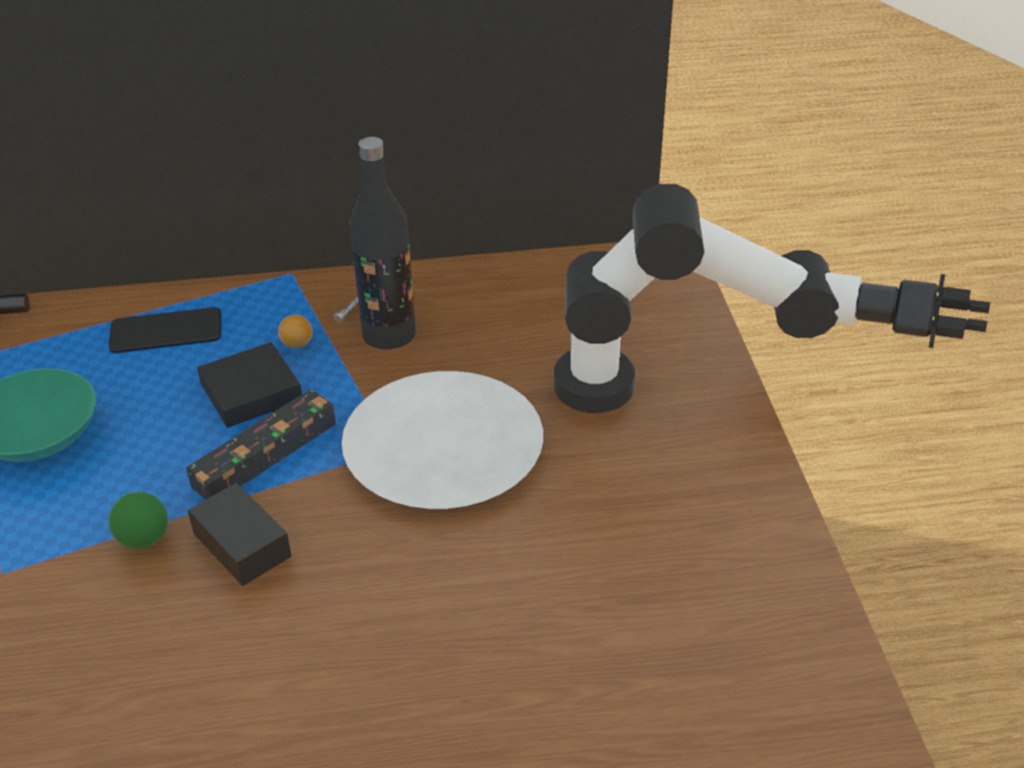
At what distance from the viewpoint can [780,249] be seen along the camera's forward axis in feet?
11.02

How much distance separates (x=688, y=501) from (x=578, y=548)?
0.505 feet

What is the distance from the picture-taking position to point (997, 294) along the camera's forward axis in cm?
319.3

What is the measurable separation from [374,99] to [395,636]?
996 millimetres

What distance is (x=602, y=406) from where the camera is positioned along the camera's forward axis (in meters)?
1.59

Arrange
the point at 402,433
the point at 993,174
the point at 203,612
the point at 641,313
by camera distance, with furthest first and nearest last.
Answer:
the point at 993,174
the point at 641,313
the point at 402,433
the point at 203,612

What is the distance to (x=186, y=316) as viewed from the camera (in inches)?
69.23

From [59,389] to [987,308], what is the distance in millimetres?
1192

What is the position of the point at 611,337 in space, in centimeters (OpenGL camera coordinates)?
(12.3, 5.8, -152.9)

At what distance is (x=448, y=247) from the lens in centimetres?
220.5

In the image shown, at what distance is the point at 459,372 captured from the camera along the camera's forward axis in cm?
164.1

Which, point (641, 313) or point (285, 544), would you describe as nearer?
point (285, 544)

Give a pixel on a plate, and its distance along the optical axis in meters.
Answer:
[442,439], 1.564 meters

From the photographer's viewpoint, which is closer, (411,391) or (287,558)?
(287,558)

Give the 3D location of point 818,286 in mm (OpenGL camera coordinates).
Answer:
(387, 123, -1561)

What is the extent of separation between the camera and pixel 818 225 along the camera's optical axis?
3.45 metres

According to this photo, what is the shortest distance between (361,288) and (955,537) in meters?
1.50

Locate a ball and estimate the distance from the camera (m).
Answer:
(138, 520), 1.392 m

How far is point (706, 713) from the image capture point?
1256 mm
